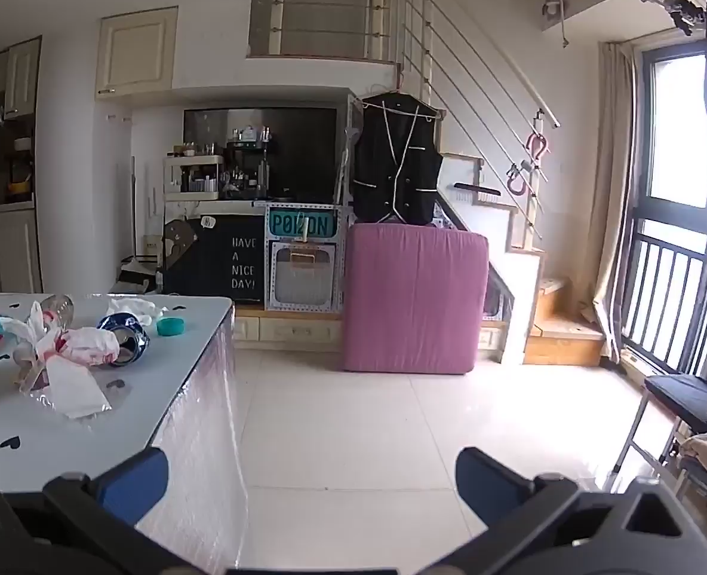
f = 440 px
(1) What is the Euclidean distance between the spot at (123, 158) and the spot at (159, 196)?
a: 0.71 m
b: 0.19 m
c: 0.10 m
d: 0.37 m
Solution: d
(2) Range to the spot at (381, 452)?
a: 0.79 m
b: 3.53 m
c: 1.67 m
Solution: c
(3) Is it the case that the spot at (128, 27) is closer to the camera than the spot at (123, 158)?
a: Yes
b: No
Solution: a
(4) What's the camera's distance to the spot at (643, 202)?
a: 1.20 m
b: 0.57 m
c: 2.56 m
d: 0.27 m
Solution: c
